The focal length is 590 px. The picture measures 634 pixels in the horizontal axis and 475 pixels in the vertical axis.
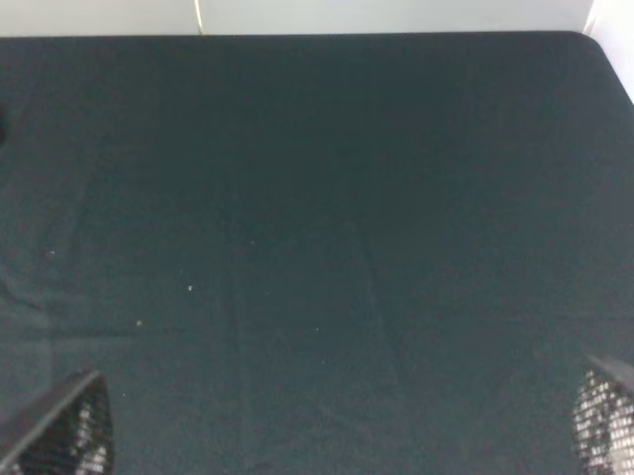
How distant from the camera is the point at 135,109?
552 millimetres

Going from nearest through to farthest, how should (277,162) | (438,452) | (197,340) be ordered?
(438,452) < (197,340) < (277,162)

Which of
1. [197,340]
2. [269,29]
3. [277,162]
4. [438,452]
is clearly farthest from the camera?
[269,29]

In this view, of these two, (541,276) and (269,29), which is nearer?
(541,276)

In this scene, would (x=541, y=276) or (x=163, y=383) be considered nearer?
(x=163, y=383)

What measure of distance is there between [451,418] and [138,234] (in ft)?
0.855

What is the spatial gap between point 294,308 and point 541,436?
17.2 cm

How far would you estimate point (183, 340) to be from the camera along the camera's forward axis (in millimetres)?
394

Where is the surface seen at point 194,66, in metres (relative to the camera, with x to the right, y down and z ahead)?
(-0.119, -0.174, 0.597)

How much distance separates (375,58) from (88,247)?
34.0 centimetres

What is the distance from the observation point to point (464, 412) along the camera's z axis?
0.362 meters

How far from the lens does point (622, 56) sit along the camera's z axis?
588mm

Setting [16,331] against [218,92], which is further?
[218,92]

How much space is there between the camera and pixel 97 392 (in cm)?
10.5

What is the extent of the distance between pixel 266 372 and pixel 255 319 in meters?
0.041

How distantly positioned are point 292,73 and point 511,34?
241mm

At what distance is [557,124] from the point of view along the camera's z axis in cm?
54.1

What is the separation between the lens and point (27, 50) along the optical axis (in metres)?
0.611

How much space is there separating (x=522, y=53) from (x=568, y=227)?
23.9 centimetres

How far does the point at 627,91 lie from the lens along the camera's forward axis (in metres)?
0.573

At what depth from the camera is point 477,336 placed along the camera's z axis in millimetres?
396

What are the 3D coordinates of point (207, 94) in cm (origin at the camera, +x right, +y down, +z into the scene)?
(-10.2, -13.9, 56.9)

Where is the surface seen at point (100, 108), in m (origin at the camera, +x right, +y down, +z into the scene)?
(-0.197, -0.122, 0.553)
